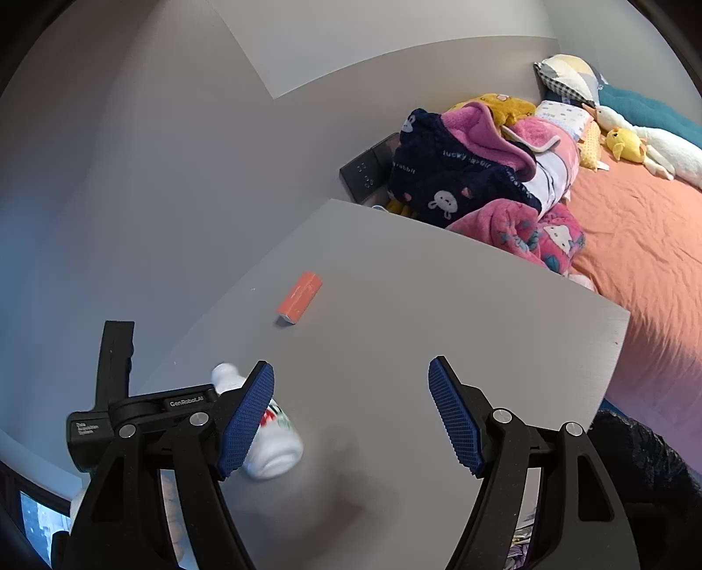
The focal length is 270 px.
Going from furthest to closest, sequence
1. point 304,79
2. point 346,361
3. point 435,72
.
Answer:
1. point 435,72
2. point 304,79
3. point 346,361

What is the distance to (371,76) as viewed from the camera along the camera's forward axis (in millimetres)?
404

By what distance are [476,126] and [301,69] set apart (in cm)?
30.7

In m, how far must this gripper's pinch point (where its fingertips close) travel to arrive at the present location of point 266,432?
0.121

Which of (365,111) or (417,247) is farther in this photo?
(365,111)

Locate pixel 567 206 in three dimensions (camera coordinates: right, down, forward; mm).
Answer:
(610, -252, 550)

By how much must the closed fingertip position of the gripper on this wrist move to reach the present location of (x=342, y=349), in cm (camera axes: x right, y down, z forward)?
(-1.1, 1.8, 13.7)

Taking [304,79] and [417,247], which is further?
[304,79]

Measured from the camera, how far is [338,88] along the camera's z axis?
38.4 centimetres

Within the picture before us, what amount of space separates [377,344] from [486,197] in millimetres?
289

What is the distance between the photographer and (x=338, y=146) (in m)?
0.445

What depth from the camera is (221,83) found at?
0.272 meters

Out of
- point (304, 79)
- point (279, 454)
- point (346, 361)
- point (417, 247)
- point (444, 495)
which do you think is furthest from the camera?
point (304, 79)

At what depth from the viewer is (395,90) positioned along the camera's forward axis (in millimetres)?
449

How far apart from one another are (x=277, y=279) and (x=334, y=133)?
0.286 meters

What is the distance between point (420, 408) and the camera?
0.650 ft

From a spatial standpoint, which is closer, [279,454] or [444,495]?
[444,495]

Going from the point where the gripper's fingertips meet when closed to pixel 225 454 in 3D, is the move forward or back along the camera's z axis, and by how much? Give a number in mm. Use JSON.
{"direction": "back", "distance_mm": 65}

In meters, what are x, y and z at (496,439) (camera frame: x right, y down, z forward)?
(0.045, 0.046, 0.067)

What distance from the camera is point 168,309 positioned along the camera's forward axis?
1.244 ft

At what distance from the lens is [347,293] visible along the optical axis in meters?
0.311

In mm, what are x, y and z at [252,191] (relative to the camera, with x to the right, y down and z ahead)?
(-161, -167, 394)

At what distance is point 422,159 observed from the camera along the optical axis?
1.357 feet

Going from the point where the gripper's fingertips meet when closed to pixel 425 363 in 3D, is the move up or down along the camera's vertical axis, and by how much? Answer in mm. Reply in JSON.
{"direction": "down", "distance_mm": 23}

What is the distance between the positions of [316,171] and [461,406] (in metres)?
0.458

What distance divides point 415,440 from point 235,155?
0.432m

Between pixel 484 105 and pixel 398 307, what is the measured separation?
14.29 inches
